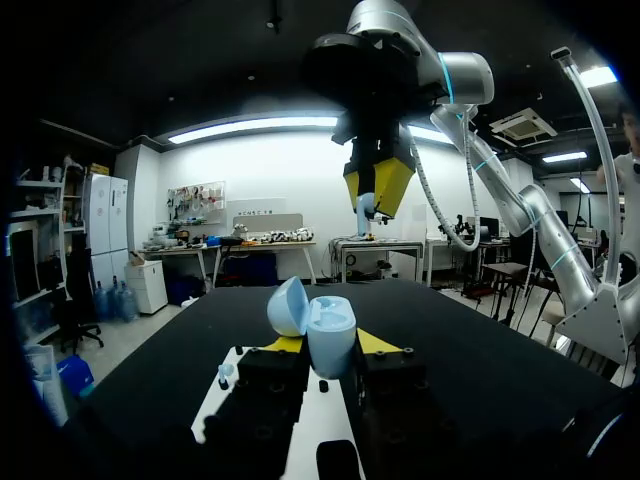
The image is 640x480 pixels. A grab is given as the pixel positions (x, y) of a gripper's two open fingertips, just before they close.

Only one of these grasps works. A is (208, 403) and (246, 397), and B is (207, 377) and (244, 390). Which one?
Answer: B

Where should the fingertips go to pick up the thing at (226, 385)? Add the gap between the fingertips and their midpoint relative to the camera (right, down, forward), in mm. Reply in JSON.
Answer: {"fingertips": [[213, 382], [235, 387]], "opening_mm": 33, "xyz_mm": [-132, 159, 189]}

